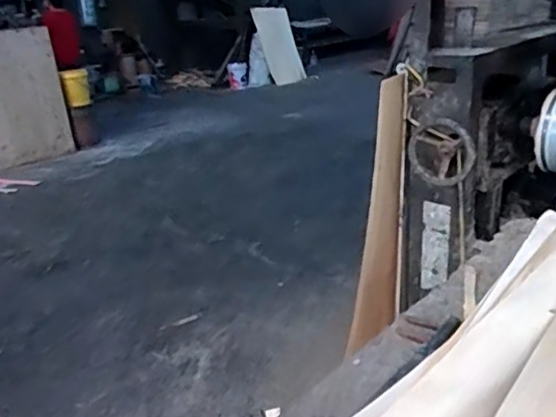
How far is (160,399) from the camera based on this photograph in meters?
2.09

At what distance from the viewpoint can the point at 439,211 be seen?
55.84 inches

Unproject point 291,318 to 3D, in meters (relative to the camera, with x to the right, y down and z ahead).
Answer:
(0.057, 0.479, 2.483)

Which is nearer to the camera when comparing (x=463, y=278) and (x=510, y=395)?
(x=510, y=395)

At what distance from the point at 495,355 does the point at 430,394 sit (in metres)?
0.13

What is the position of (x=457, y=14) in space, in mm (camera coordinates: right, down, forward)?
(405, -440, 1289)

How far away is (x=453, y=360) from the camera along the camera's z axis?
0.81m

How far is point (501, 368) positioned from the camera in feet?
2.58

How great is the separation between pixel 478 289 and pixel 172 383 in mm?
1386

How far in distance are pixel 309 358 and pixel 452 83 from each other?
1261 millimetres

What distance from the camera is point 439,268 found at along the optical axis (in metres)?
1.49

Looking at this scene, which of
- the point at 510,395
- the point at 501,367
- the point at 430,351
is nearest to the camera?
the point at 510,395

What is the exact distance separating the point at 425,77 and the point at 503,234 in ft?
1.35

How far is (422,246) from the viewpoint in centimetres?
149.9

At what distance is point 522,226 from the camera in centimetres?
136.2

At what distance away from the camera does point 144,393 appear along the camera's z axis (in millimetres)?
2114

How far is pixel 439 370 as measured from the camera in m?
0.79

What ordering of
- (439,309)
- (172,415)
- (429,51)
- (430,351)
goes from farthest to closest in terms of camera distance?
(172,415)
(429,51)
(439,309)
(430,351)

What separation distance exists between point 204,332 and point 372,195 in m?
1.23

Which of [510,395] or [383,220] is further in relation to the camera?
[383,220]

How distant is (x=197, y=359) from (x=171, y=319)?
1.041 feet

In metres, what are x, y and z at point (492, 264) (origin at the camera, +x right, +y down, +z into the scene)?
(0.465, 0.121, 1.244)

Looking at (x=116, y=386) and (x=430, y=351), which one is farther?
(x=116, y=386)
